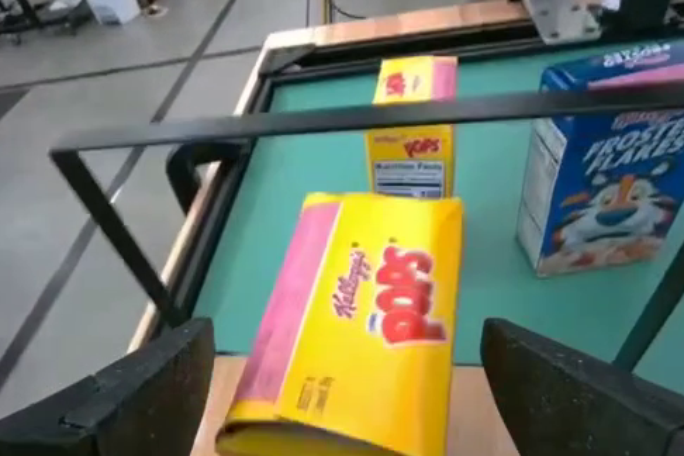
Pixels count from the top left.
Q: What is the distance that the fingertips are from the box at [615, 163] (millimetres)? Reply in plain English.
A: From the fingertips, the distance to the box at [615, 163] comes to 195 millimetres.
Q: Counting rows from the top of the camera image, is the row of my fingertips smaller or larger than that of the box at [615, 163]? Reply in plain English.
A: The row number is larger for the fingertips.
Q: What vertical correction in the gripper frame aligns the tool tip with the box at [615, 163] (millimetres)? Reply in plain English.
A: For the arm to point straight at the box at [615, 163], its up/down shift in the gripper frame is 22 millimetres up.
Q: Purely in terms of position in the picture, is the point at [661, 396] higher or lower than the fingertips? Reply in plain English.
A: The point at [661, 396] is lower in the picture.
